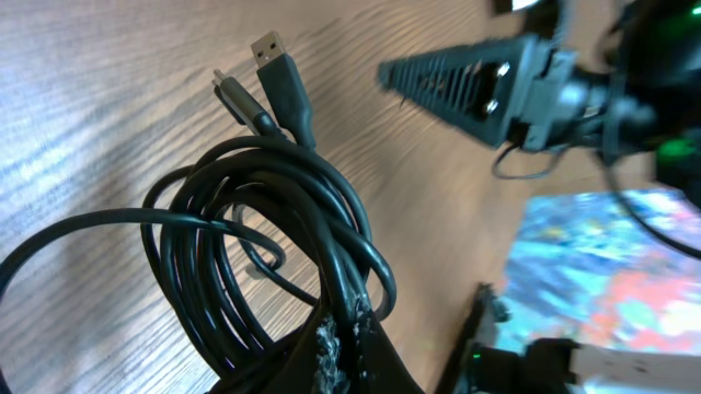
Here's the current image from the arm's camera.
<question>Between point (271, 334) and point (472, 345), which is further from where the shot was taken? Tell me briefly.</question>
<answer>Point (472, 345) is further.</answer>
<question>What is the range offset of point (458, 223) behind point (543, 120)? Tell me briefly.</question>
<answer>About 36.4cm.</answer>
<question>In this picture, how far from the camera is point (130, 195)? Tell me briefly.</question>
<answer>About 23.3cm from the camera.</answer>
<question>What is the depth value of point (420, 236)? Tell me briefly.</question>
<answer>Roughly 49.4cm from the viewpoint.</answer>
